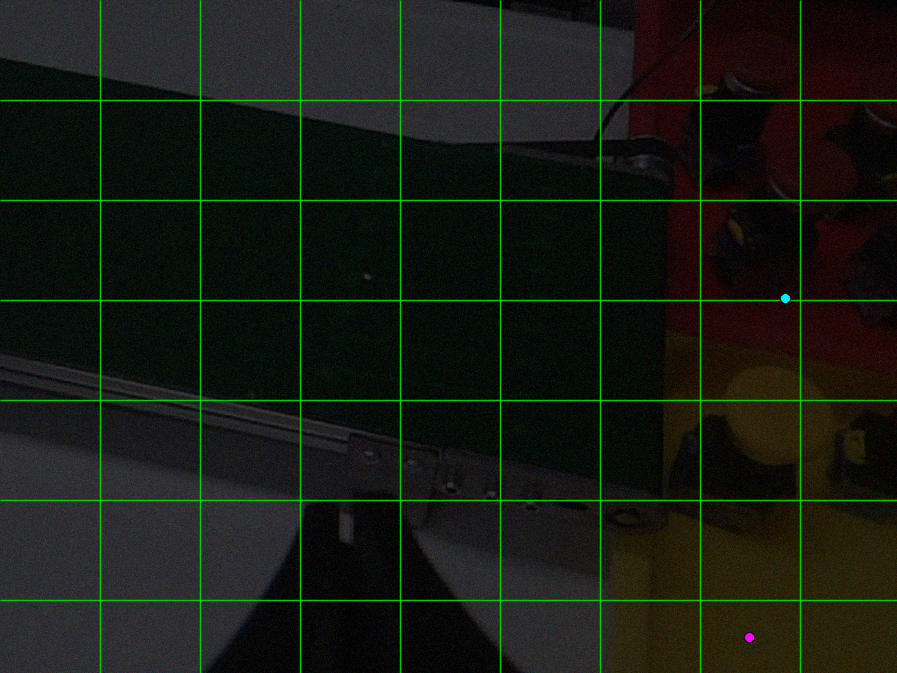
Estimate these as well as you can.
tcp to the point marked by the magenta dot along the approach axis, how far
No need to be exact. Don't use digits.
One hundred eighty-seven millimetres.
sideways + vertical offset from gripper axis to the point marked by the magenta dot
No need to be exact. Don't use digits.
Right: one hundred fifty-two millimetres / down: one hundred sixty-five millimetres.
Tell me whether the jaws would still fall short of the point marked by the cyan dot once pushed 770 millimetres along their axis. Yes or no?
No.
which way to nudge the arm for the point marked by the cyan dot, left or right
Right.
